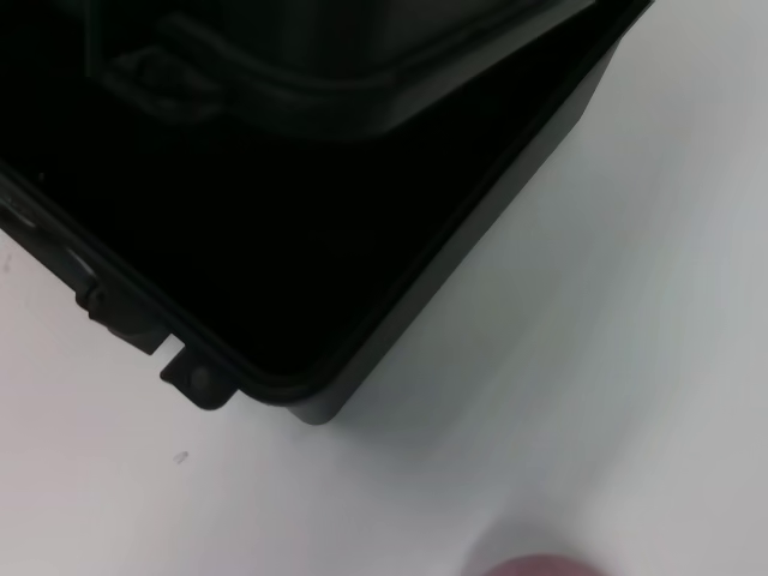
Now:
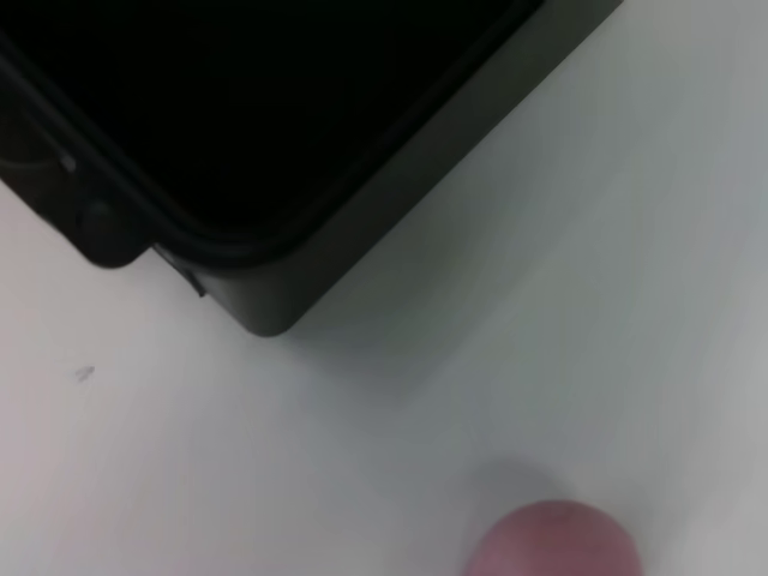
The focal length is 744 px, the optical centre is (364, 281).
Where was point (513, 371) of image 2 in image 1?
[504, 434]
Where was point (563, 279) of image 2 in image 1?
[539, 359]
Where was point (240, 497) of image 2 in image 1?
[302, 545]
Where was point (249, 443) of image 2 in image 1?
[306, 503]
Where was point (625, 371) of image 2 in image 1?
[593, 429]
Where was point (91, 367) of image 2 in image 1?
[186, 453]
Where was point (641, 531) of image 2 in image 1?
[614, 554]
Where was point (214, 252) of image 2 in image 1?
[277, 394]
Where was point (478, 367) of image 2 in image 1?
[477, 433]
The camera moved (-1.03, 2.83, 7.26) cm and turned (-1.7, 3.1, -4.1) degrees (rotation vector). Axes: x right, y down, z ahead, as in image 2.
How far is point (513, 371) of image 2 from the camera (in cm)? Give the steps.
Match in image 1: (504, 434)
Lens distortion: small
Corrected for the turn = (504, 434) rotated by (1.7, -3.1, 4.1) degrees = (452, 418)
Shift in x = 452 − 513 = -61 px
Pixels from centre = 452 − 364 = 88 px
Depth = (focal length × move right − pixels from centre × move ahead) / shift = (744 × (-1.03) − 88 × 7.26) / (-61) = (-766.32 − 638.88) / (-61) = -1405.2 / (-61) = 23.0 cm
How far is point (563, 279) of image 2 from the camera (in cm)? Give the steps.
Match in image 1: (539, 359)
Lens distortion: small
Corrected for the turn = (539, 359) rotated by (1.7, -3.1, 4.1) degrees = (491, 347)
Shift in x = 491 − 563 = -72 px
Pixels from centre = 491 − 364 = 127 px
Depth = (focal length × move right − pixels from centre × move ahead) / shift = (744 × (-1.03) − 127 × 7.26) / (-72) = (-766.32 − 922.02) / (-72) = -1688.34 / (-72) = 23.4 cm
